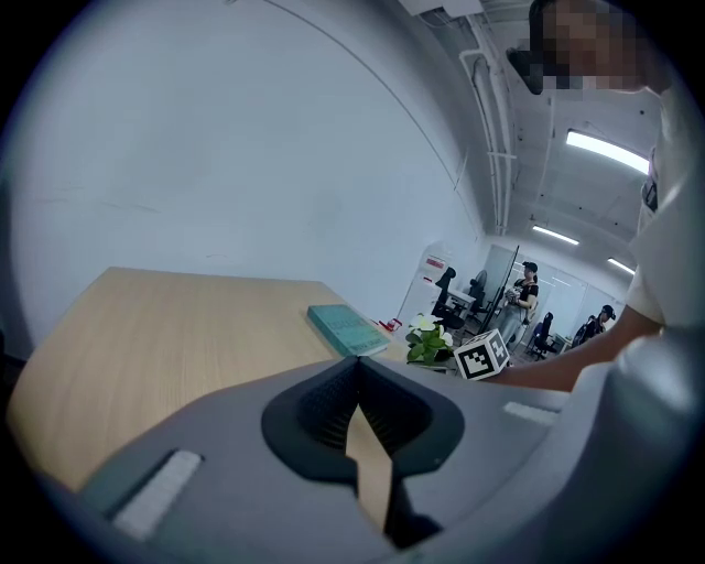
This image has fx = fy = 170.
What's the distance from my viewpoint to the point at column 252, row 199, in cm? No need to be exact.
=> 60
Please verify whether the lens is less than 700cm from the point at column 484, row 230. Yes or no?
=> yes
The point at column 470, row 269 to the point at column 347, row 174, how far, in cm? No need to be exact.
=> 468
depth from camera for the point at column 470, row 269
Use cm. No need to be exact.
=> 412
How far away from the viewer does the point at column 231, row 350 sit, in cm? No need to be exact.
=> 30
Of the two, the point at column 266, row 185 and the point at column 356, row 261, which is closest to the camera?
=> point at column 266, row 185
